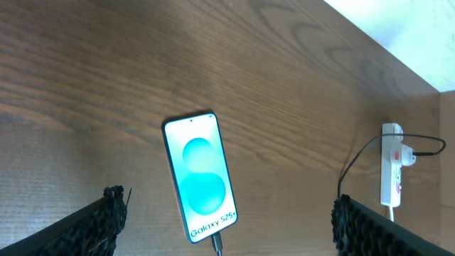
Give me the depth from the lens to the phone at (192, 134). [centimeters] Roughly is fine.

29 cm

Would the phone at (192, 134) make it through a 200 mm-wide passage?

yes

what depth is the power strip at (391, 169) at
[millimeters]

555 mm

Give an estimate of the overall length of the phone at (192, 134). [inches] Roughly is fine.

6 in

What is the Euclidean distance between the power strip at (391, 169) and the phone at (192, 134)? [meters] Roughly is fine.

0.52 m

